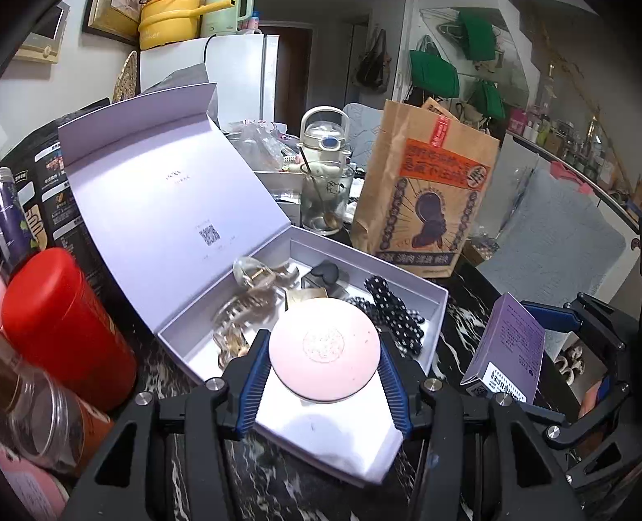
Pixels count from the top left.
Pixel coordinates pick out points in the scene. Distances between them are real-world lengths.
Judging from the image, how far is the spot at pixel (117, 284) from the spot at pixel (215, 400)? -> 18.9 centimeters.
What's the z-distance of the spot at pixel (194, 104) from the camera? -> 26.7 centimeters.
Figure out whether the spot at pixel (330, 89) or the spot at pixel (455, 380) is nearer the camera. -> The spot at pixel (455, 380).
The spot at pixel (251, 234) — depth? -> 28.8 centimeters.
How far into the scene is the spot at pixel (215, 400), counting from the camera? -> 6.8 centimeters.
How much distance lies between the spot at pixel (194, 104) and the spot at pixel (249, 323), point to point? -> 30.6 centimeters.
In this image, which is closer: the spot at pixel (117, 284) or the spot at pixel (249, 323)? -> The spot at pixel (117, 284).
